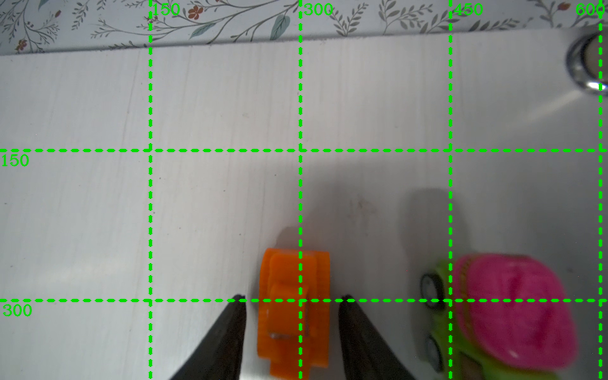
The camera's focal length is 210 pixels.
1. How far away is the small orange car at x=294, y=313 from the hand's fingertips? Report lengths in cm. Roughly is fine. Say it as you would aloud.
three centimetres
